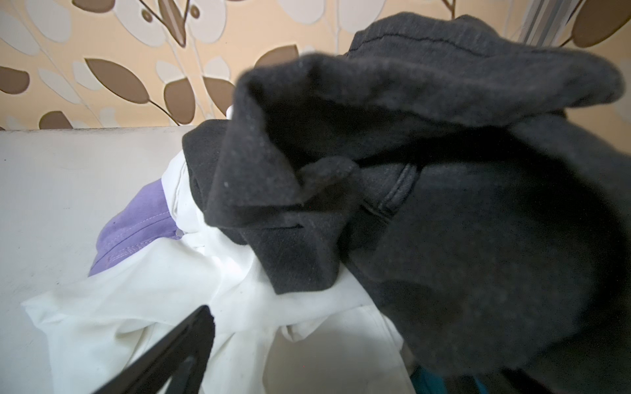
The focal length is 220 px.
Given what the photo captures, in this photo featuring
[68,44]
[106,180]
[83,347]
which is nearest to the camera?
[83,347]

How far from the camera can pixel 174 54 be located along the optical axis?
40.3cm

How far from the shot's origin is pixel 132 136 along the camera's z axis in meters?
0.428

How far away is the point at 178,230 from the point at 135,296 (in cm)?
6.0

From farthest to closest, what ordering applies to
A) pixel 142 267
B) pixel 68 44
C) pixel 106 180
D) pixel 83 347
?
pixel 68 44 > pixel 106 180 > pixel 142 267 > pixel 83 347

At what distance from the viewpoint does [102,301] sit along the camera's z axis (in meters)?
0.150

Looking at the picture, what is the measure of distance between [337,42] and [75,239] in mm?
438

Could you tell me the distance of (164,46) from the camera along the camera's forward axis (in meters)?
0.395

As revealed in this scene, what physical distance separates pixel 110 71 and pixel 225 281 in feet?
1.665

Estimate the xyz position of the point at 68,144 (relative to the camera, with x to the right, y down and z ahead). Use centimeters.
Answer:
(-47.5, -8.4, 41.5)

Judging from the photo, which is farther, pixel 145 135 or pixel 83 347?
pixel 145 135

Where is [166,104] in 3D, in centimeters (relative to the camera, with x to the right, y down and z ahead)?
(-32.1, -17.0, 46.0)

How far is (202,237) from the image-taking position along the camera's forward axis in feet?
0.617

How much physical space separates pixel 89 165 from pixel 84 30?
23.1cm

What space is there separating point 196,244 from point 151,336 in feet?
0.214

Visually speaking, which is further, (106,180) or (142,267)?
(106,180)

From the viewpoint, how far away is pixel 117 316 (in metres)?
0.142

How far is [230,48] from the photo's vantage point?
394 millimetres

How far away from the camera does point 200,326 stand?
0.083 meters

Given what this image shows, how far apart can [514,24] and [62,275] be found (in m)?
0.654

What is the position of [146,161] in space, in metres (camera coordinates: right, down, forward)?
(-0.284, -0.047, 0.360)

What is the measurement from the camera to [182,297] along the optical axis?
0.159 m

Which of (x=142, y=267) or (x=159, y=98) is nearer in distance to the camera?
(x=142, y=267)
